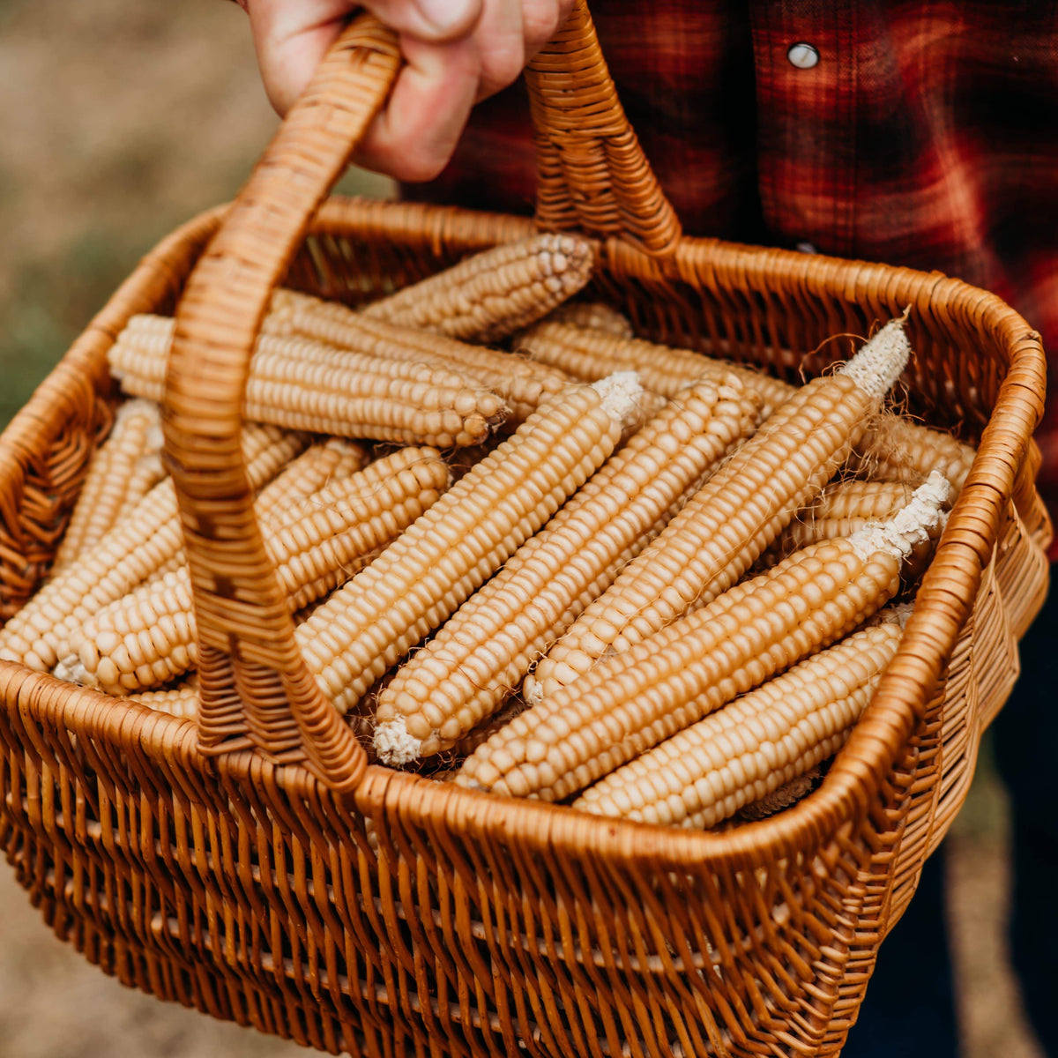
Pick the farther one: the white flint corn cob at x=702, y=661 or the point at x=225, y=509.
The white flint corn cob at x=702, y=661
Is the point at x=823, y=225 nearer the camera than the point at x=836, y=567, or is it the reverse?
The point at x=836, y=567
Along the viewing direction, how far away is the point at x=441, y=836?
42.1cm
